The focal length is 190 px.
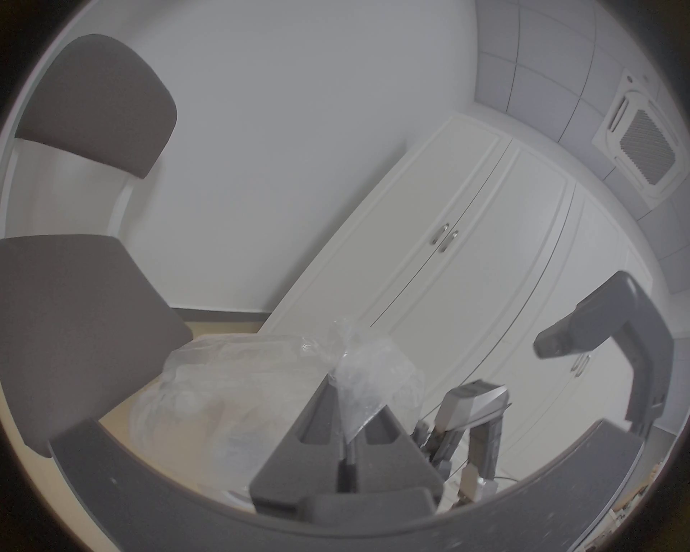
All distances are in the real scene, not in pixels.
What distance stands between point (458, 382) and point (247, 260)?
102.6 cm

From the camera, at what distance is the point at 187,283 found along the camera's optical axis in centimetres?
64.1

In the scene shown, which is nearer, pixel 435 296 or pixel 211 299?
pixel 435 296

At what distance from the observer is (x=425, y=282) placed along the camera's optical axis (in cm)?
66.2

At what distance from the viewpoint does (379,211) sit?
78.4cm

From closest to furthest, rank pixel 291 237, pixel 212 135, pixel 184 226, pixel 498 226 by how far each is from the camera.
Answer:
pixel 212 135, pixel 184 226, pixel 498 226, pixel 291 237

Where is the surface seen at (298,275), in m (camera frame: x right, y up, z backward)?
(-0.308, 0.014, -1.215)

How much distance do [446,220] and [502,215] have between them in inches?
9.45

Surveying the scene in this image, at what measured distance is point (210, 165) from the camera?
0.455 meters

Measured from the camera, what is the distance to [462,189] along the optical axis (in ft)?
2.159

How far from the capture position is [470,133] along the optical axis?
67.2 cm

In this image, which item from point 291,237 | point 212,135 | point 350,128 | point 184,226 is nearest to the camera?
point 212,135

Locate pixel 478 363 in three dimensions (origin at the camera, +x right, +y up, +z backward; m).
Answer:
(0.475, -0.307, -0.532)

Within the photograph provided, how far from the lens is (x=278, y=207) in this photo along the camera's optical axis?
76.7 centimetres

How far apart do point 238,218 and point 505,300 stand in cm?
105.8

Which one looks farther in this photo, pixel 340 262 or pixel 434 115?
pixel 434 115

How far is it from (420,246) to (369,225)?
0.235 meters

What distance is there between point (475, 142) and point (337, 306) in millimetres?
1034

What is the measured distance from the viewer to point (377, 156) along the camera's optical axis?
96.9 centimetres

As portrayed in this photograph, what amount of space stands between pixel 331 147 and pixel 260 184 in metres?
0.363

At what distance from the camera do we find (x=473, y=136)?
2.183 ft

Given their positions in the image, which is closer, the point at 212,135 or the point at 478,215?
the point at 212,135

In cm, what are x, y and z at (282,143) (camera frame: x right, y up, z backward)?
(-23.1, 49.4, -57.4)
